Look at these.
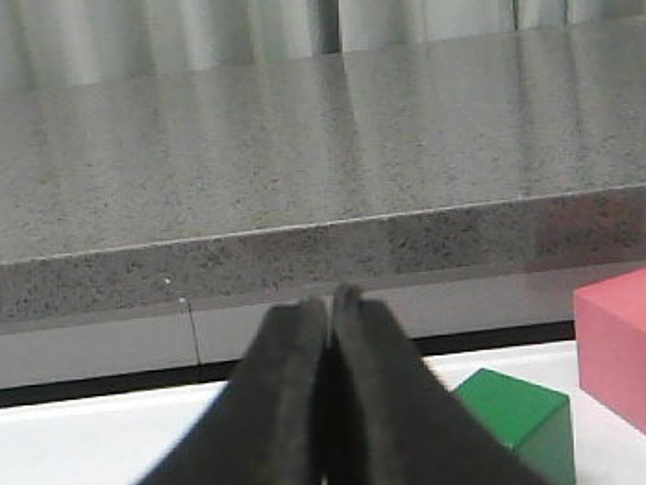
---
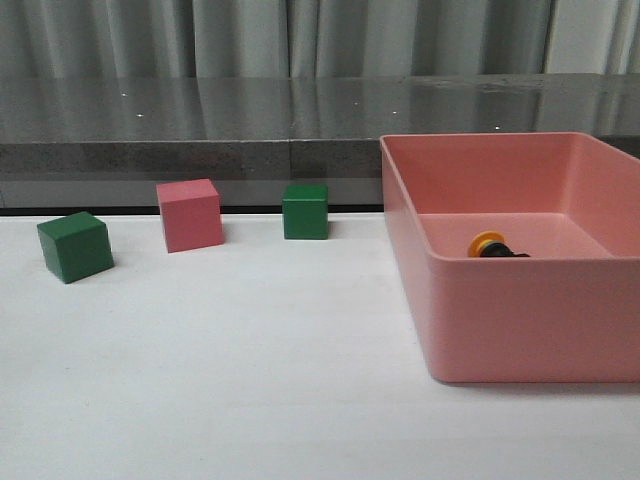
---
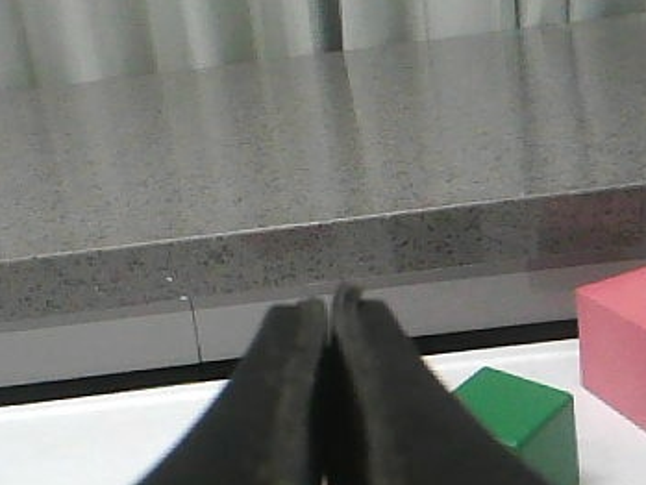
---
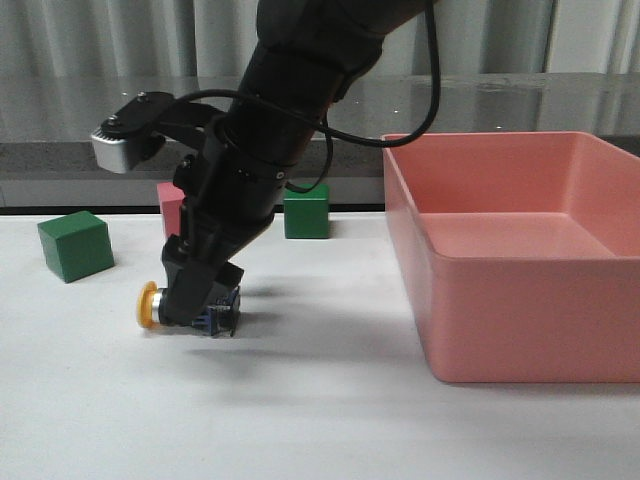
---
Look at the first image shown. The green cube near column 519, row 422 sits 41 cm from the camera.
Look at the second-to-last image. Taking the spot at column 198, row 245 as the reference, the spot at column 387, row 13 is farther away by 62 cm.
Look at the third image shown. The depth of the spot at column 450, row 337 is 58 cm.
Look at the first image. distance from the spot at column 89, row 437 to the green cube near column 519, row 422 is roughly 26 cm
